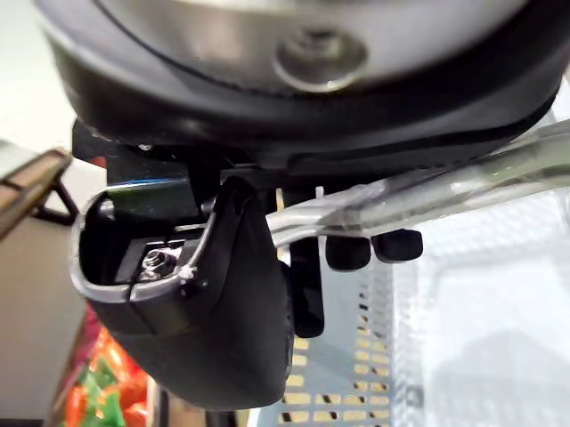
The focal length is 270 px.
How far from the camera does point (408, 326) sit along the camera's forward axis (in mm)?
304

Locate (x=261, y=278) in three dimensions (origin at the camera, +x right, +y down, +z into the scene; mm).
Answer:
(-7, 15, 66)

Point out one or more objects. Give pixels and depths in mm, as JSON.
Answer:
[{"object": "handle", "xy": [463, 182], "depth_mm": 75}]

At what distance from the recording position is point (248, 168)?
0.074m

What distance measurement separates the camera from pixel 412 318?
11.98 inches

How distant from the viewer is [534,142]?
7.1 centimetres

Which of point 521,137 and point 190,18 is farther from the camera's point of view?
point 521,137

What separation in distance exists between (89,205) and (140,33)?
4.0cm

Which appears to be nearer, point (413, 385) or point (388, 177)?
point (388, 177)

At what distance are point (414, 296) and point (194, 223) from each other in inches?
12.43

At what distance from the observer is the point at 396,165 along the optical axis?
0.065 meters

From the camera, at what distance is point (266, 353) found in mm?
68

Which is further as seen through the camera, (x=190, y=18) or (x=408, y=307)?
(x=408, y=307)

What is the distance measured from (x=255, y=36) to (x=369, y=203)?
2.33 inches

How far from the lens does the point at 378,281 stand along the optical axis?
12.73 inches

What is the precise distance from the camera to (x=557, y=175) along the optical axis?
0.071 metres

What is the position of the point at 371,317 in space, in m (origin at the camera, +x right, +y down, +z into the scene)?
(0.090, 0.109, 0.296)

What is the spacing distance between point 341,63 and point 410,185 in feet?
0.156
